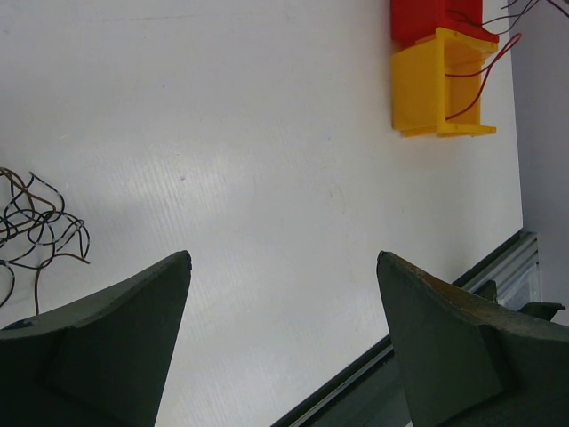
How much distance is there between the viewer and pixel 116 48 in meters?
0.284

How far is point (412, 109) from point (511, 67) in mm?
367

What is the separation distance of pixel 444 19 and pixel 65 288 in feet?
1.590

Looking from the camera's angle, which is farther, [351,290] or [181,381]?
[351,290]

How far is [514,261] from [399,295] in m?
0.748

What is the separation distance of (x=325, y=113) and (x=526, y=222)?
2.064 feet

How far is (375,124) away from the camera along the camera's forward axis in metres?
0.462

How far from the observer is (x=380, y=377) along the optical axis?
19.91 inches

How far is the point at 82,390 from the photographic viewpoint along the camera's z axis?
0.071 metres

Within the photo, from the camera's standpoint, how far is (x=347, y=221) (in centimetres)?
44.7

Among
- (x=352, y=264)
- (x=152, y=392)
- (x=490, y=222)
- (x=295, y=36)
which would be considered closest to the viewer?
(x=152, y=392)

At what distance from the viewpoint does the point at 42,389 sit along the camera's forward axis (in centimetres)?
6.0

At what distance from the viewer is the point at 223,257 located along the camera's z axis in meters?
0.354

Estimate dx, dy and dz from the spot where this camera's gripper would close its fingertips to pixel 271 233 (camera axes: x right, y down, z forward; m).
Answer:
(-0.015, -0.001, 0.234)

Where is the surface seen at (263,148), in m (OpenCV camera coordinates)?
(-0.024, -0.075, 0.369)

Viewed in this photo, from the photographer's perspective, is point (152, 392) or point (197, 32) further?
point (197, 32)

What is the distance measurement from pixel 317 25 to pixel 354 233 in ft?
0.829

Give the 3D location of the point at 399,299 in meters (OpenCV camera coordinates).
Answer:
(0.039, 0.028, 0.119)

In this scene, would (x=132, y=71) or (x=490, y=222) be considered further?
(x=490, y=222)

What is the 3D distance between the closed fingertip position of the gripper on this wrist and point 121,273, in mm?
209

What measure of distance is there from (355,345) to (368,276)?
0.316 feet

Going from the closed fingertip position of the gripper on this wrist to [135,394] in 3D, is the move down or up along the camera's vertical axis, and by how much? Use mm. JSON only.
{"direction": "down", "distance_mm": 31}

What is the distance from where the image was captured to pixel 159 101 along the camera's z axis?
0.306 metres

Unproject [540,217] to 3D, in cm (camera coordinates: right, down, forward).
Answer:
(55.4, -0.3, 75.4)

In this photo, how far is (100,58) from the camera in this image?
0.911 feet

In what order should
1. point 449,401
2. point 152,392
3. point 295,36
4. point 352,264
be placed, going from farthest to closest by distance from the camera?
point 352,264
point 295,36
point 152,392
point 449,401

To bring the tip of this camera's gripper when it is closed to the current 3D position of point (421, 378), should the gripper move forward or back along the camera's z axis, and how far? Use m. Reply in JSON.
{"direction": "back", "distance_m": 0.049}
